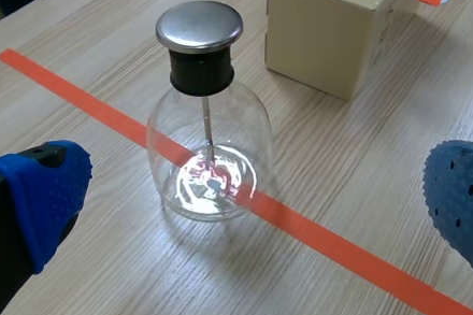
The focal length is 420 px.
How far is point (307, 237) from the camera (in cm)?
31.7
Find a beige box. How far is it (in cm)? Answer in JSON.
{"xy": [327, 37], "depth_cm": 36.8}
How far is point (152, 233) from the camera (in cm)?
32.6
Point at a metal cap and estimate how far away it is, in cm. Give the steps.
Pixel: (196, 26)
Endpoints: (156, 27), (242, 27)
Apparent span = 242 - 156 = 86 px
True span ~ 4.8 cm
Distance from the camera = focal length * true span / apparent span = 420 * 4.8 / 86 = 23.4 cm
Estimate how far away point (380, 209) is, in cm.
32.8
